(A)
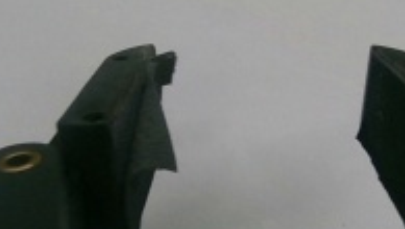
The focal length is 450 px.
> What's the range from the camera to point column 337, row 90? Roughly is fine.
About 183 millimeters.
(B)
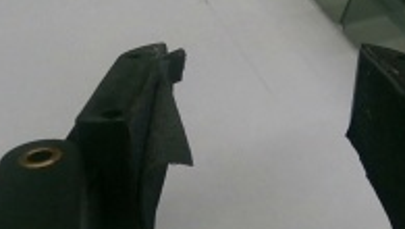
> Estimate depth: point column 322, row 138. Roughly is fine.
About 201 millimeters.
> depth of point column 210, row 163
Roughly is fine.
About 188 millimeters.
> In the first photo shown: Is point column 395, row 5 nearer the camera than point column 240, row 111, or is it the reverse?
Point column 240, row 111.
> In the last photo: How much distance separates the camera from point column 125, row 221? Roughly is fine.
About 86 millimeters.
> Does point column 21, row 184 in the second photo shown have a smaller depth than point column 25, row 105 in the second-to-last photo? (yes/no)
Yes.
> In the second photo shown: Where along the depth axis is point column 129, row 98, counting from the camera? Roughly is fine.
About 87 millimeters.
